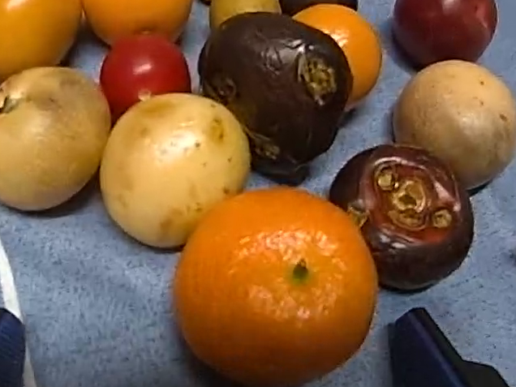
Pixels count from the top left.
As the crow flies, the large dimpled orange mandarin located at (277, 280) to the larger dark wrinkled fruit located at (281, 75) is 5.2 cm.
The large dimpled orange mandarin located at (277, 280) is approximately 4.2 cm in width.
